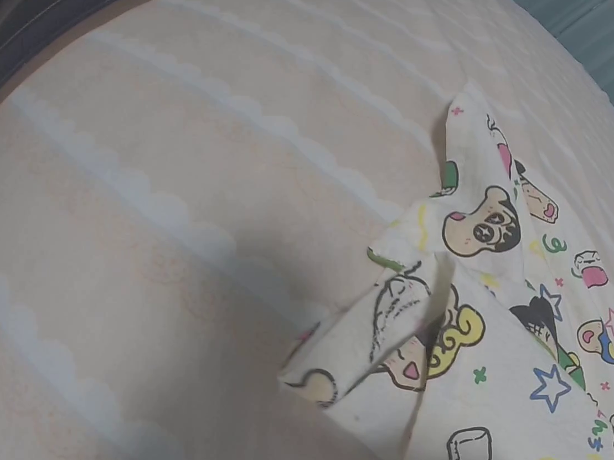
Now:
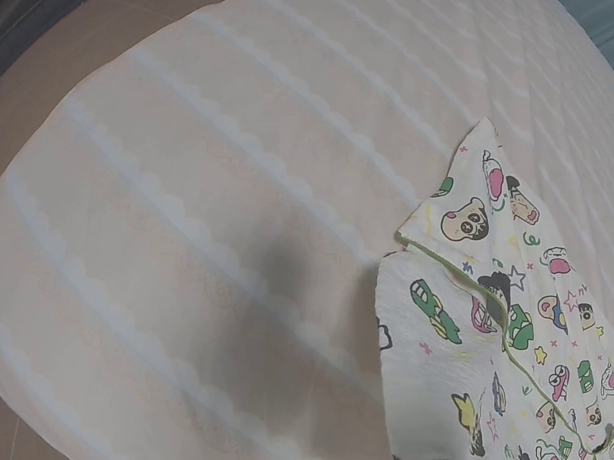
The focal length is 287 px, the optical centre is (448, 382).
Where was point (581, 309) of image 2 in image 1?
out of view
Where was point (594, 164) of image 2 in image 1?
[589, 150]
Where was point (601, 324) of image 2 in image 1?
out of view
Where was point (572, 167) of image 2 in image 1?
[571, 153]
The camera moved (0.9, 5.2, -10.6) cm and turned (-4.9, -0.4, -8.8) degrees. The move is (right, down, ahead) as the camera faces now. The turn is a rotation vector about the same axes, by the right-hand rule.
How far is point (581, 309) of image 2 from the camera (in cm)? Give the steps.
In image 1: out of view, so can't triangulate
Depth ~ 37.4 cm
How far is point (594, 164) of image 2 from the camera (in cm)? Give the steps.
In image 1: (589, 150)
Lens distortion: too large to triangulate
Depth ~ 42.9 cm
